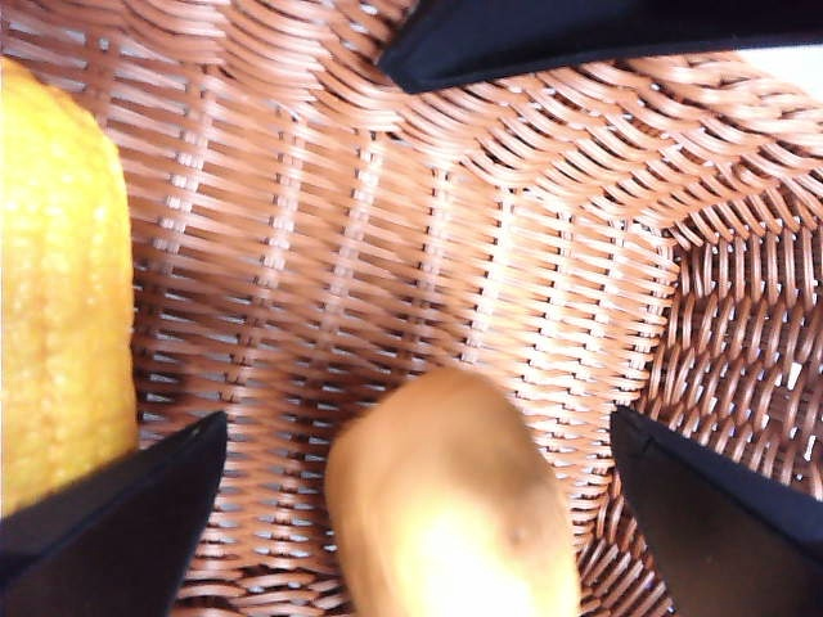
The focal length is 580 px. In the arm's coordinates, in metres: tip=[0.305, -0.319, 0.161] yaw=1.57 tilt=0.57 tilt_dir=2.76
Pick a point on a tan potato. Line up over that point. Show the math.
Tan potato: at (446, 508)
Spot straight below the gripper: (420, 427)
Error right in the picture ≈ 0.003 m
Error up in the picture ≈ -0.016 m
Picture right, in the arm's axes = (cos(yaw), sin(yaw)) = (cos(1.57), sin(1.57)) = (0.001, 1.000)
Picture up, in the arm's axes = (-sin(yaw), cos(yaw)) = (-1.000, 0.001)
Move = error right × picture right + error up × picture up = 0.003 × (0.001, 1.000) + (-0.016) × (-1.000, 0.001) = (0.016, 0.003) m
Target = tip + move = (0.305, -0.319) + (0.016, 0.003) = (0.321, -0.316) m
Distance to move = √(0.016² + 0.003²) = 0.016 m
Lined up before the move (within 0.02 m)? 0.016 < 0.02, so yes
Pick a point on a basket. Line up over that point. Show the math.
Basket: at (593, 234)
Spot straight below the gripper: (420, 427)
Error right in the picture ≈ 0.069 m
Error up in the picture ≈ 0.062 m
Picture right, in the arm's axes = (cos(yaw), sin(yaw)) = (cos(1.57), sin(1.57)) = (0.001, 1.000)
Picture up, in the arm's axes = (-sin(yaw), cos(yaw)) = (-1.000, 0.001)
Move = error right × picture right + error up × picture up = 0.069 × (0.001, 1.000) + 0.062 × (-1.000, 0.001) = (-0.062, 0.069) m
Target = tip + move = (0.305, -0.319) + (-0.062, 0.069) = (0.243, -0.250) m
Distance to move = √((-0.062)² + 0.069²) = 0.093 m
Lined up before the move (within 0.02 m)? 0.093 ≥ 0.02, so no
